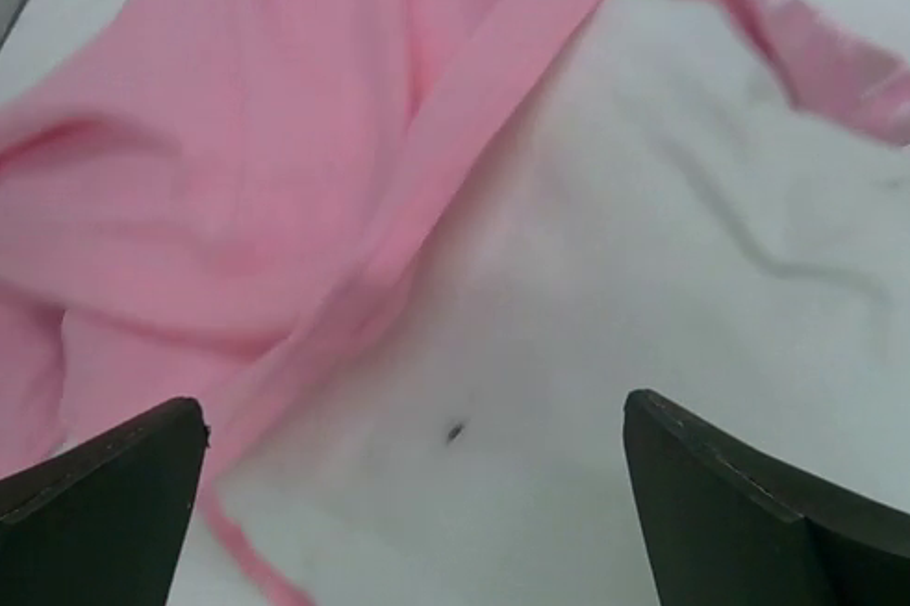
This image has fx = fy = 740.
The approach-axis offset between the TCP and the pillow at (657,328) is 15.9 centimetres.
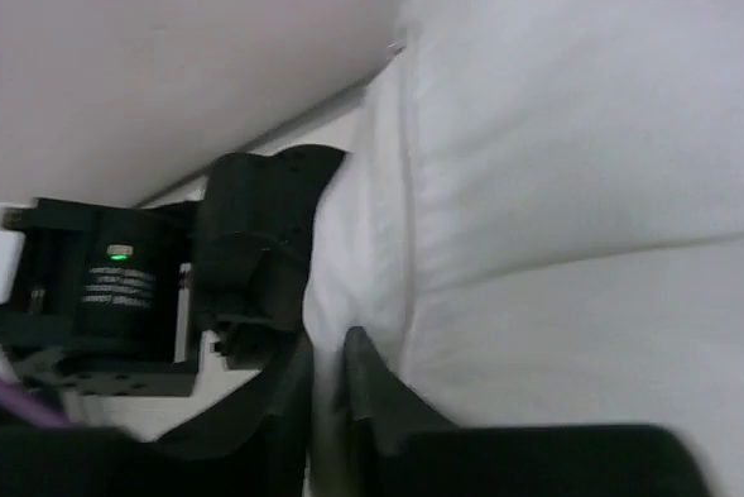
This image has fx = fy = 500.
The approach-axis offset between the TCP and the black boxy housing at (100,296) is 3.8 centimetres.
